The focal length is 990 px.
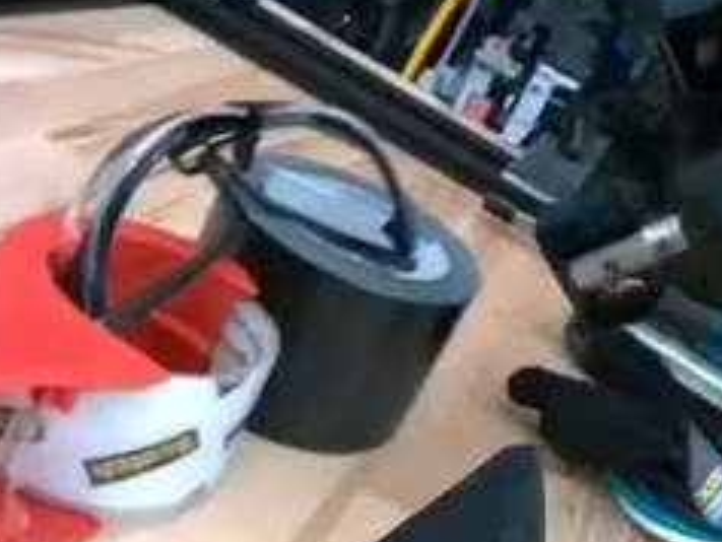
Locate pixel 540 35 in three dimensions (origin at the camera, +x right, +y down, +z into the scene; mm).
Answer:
(635, -827, 3443)

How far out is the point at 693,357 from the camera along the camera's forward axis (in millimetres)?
639

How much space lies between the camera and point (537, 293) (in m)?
0.614

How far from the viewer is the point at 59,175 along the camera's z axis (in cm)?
49.1

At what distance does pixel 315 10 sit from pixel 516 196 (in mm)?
1836

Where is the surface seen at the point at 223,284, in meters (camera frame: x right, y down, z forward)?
(-0.044, 0.005, 0.350)

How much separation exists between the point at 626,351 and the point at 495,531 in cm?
44.0

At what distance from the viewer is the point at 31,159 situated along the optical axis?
491 millimetres

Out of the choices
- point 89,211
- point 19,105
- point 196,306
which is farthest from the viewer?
point 19,105

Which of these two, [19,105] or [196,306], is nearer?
[196,306]

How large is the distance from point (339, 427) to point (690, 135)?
171 mm

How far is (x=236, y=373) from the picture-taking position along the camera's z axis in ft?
1.077

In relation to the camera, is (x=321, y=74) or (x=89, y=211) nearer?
(x=89, y=211)

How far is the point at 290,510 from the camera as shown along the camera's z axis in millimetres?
353

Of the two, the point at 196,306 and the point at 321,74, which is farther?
the point at 321,74

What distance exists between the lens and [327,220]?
0.389m

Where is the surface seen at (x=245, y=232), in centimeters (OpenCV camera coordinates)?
(-3.8, -1.3, 36.0)

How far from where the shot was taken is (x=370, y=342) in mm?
364

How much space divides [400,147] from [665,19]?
1.410ft

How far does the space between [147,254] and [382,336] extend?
0.274 ft

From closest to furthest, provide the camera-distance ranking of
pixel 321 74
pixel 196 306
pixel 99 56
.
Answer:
pixel 196 306, pixel 99 56, pixel 321 74

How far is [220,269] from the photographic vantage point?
1.152 ft

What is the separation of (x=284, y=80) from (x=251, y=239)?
414 millimetres
